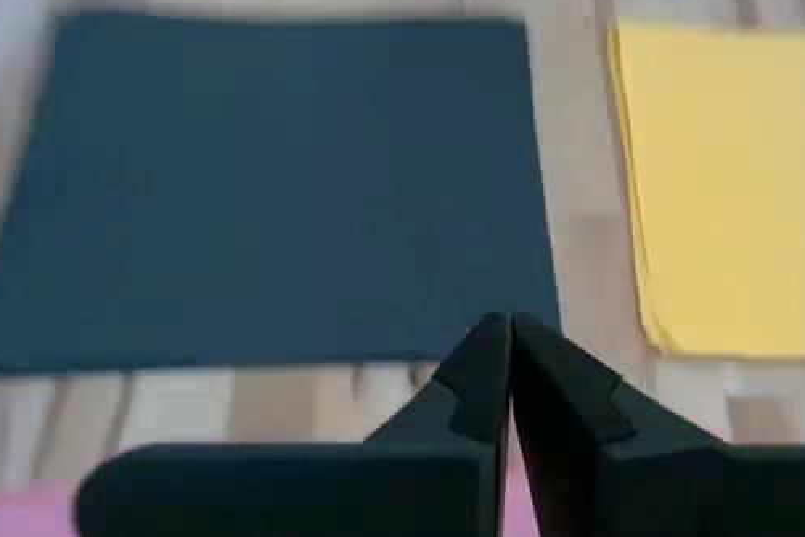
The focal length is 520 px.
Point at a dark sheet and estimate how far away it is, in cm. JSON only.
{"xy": [275, 213], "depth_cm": 29.6}
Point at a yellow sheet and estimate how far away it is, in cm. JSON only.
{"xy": [804, 135], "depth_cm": 34.5}
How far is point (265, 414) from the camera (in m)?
0.261
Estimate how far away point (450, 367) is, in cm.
7.7
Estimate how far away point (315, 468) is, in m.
0.034
